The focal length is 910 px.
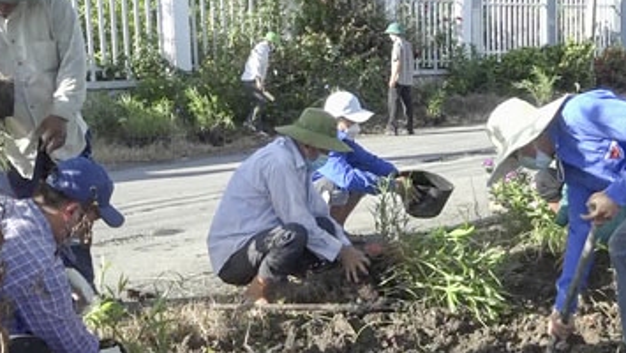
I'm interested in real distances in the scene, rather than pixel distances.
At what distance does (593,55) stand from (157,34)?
9686 mm

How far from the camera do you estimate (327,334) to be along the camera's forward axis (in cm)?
372

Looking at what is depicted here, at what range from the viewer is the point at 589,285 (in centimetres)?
436

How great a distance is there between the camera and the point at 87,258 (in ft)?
13.0

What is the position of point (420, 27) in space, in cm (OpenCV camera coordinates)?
(199, -275, 1680)

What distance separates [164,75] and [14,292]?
10.5m

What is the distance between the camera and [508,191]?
498 centimetres

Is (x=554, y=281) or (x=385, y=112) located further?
(x=385, y=112)

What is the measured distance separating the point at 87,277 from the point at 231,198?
2.51 ft

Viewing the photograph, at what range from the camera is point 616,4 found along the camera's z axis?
67.3 ft

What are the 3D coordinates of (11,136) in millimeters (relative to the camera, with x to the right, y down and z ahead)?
(-1210, -159, 3687)

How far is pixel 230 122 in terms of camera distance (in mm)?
12501

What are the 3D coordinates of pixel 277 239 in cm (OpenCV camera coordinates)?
(-15, 28, 400)

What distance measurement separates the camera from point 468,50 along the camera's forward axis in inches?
694

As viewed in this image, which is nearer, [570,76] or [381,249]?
[381,249]

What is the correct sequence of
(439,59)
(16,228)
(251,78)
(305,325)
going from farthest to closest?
1. (439,59)
2. (251,78)
3. (305,325)
4. (16,228)

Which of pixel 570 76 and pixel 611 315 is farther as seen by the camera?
pixel 570 76

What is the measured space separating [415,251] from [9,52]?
6.39 feet

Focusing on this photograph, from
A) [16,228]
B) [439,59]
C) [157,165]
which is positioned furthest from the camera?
[439,59]

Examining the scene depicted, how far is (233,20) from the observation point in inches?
558

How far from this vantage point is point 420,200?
4.94 m

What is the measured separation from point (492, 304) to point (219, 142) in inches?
340

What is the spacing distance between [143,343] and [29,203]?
970 millimetres
